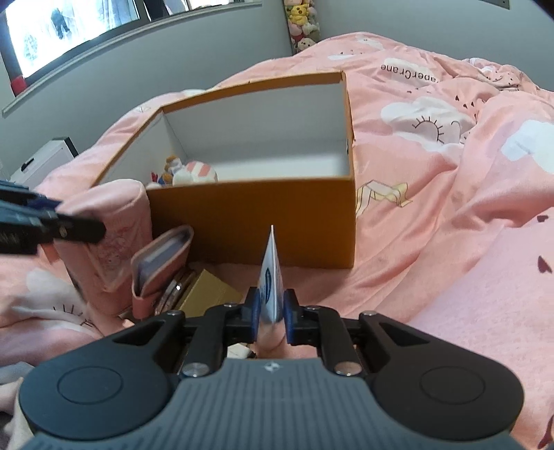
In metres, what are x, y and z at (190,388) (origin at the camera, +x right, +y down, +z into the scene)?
(-0.018, 0.034, 0.048)

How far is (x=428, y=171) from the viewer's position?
28.4 centimetres

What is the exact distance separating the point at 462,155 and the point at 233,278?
1.098ft

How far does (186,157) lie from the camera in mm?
447

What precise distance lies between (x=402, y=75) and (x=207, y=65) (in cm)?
138.4

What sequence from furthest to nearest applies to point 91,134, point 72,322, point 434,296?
point 91,134
point 72,322
point 434,296

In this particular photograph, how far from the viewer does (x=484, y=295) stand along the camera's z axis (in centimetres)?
9.9

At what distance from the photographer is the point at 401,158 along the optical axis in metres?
0.308

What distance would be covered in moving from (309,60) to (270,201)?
32.92 inches

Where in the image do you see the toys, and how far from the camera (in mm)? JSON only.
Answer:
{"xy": [187, 173], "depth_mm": 304}

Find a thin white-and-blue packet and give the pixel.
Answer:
(272,277)

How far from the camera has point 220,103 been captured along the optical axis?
13.70 inches

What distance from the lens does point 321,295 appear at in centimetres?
23.3

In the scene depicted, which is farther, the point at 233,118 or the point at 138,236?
the point at 233,118

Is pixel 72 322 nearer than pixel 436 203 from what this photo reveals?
Yes

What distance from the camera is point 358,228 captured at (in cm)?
27.3

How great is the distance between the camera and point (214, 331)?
7.6cm

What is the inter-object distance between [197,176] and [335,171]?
0.178 metres

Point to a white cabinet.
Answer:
(42,163)

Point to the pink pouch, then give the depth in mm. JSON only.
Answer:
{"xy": [107, 222], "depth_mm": 163}

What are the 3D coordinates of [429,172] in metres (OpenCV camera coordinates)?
(0.201, -0.079, 0.284)
